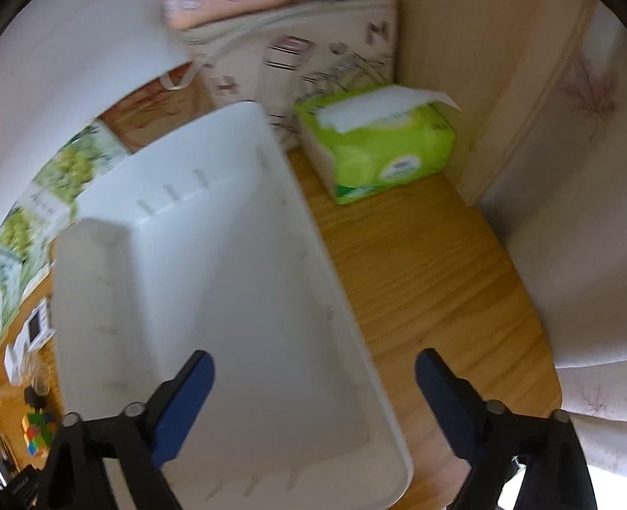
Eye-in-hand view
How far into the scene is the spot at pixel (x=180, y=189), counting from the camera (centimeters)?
26
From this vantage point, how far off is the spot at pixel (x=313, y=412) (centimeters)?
19
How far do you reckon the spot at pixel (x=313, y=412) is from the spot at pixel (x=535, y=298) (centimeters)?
25
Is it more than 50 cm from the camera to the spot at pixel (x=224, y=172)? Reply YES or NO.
NO
